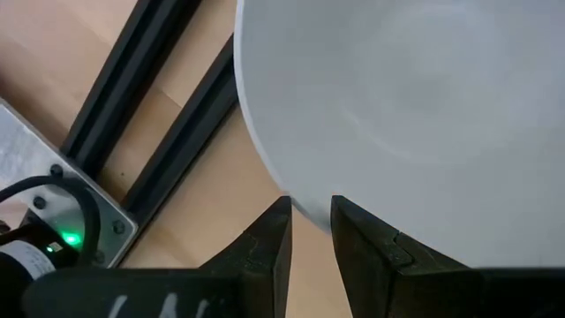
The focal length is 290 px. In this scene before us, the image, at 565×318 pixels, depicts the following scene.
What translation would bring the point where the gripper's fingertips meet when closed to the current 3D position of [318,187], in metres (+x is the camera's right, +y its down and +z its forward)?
(0.004, -0.008, 0.013)

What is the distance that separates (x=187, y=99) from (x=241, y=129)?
0.126 feet

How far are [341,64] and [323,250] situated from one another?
114 mm

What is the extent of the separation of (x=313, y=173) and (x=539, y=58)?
0.378 feet

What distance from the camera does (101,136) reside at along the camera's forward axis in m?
0.177

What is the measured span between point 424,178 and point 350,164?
39 millimetres

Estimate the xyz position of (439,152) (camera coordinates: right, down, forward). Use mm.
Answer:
(80, -5, 148)

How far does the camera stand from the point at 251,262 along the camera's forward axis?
0.197ft

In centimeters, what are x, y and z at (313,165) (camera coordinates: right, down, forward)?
(1.3, 0.2, 12.6)

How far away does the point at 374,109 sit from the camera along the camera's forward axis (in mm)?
149

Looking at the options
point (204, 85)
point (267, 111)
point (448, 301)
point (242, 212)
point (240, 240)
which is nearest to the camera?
point (448, 301)

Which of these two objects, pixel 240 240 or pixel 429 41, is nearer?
pixel 240 240

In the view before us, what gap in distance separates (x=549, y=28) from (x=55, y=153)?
10.66 inches

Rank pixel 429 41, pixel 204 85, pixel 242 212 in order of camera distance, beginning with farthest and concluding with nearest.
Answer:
pixel 242 212
pixel 204 85
pixel 429 41

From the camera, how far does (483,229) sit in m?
0.125

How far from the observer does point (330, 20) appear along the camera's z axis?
12.9 cm

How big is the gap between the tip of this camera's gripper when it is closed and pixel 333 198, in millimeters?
11

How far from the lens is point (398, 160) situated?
0.148 meters

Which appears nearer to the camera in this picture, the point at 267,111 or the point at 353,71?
the point at 267,111

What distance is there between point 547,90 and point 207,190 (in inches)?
7.48

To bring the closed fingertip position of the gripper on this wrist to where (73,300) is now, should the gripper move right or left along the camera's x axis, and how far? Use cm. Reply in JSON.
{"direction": "left", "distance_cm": 3.6}

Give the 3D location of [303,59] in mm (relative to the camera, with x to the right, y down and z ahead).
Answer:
(8, -45, 127)

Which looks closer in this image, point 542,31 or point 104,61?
point 542,31

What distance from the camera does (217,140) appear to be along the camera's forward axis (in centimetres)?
18.1

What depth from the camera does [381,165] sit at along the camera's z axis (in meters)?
0.144

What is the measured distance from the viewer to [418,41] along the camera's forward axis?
0.451 ft

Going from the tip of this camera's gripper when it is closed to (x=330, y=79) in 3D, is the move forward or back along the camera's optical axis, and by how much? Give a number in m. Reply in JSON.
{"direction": "forward", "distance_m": 0.029}
